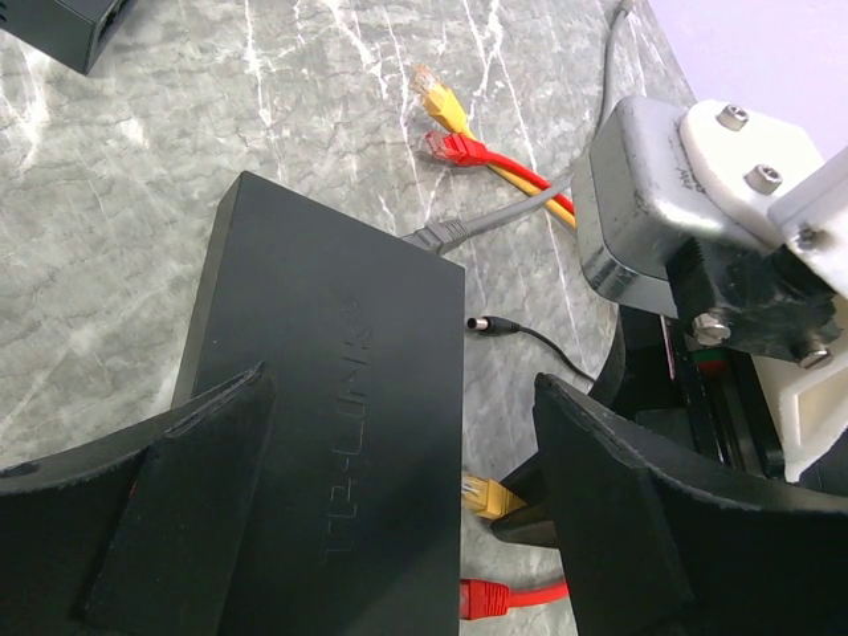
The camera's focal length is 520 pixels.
1. To decrease the gap between the black power adapter and the yellow plug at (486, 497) by moving only the black power adapter, do I sweep it right or left in the image? Format: JSON
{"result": "right"}
2. With x growing to the right, is centre_x minus the black power adapter's x less than zero? Format: JSON
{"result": "no"}
